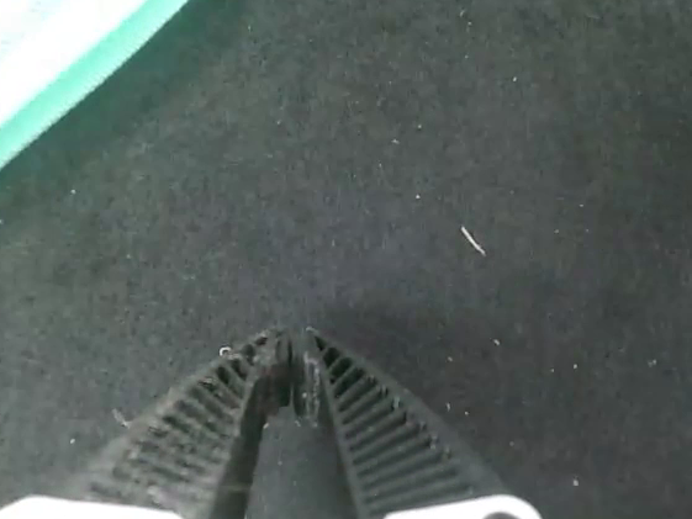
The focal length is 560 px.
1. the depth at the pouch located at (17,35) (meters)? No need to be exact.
That's 0.14 meters.
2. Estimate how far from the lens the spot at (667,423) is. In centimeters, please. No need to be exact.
Depth: 14 centimeters.
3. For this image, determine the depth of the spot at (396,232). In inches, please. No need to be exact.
The camera is 6 inches from the spot at (396,232).
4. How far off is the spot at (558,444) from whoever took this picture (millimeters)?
Approximately 138 millimeters.
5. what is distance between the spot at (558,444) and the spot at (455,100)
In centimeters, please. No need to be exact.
9 centimeters or so.
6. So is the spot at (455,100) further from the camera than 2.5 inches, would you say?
Yes
